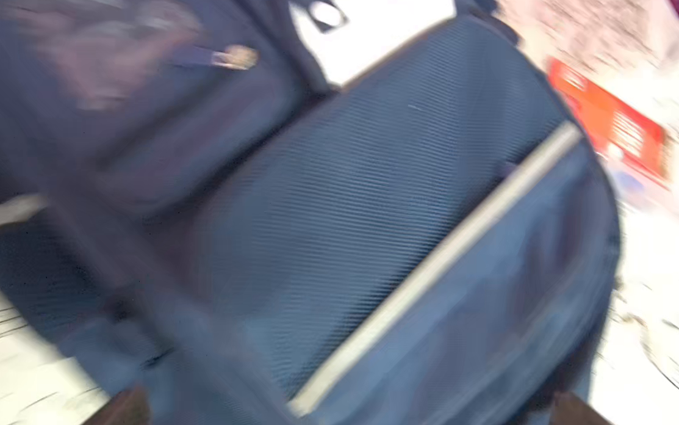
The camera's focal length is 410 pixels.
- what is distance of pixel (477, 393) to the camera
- Roughly 0.219 m.
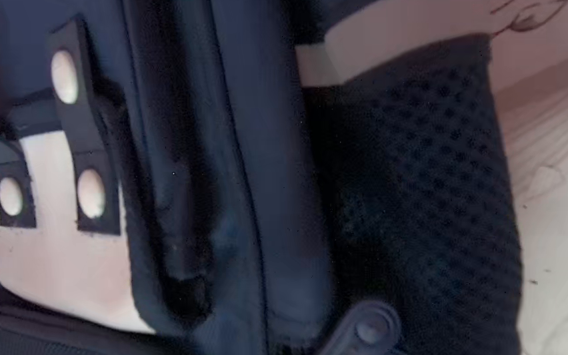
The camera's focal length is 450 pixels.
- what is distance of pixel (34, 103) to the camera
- Roughly 0.152 m.
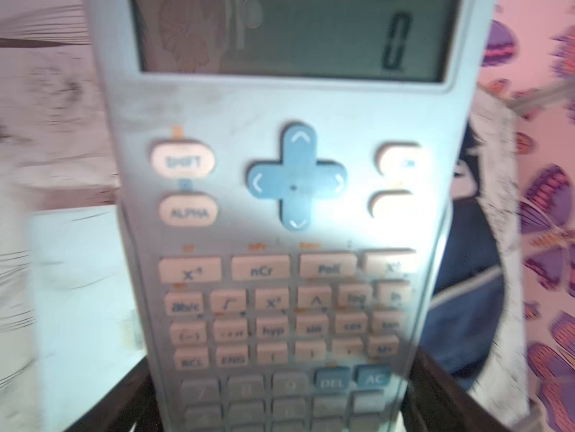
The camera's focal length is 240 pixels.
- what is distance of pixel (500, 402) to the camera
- Roughly 0.526 m.
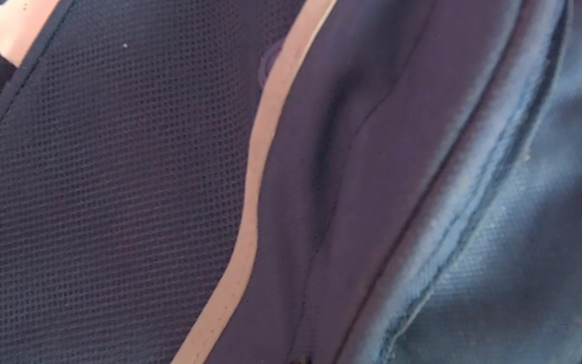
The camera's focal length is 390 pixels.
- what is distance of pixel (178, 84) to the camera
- Roughly 0.130 m.
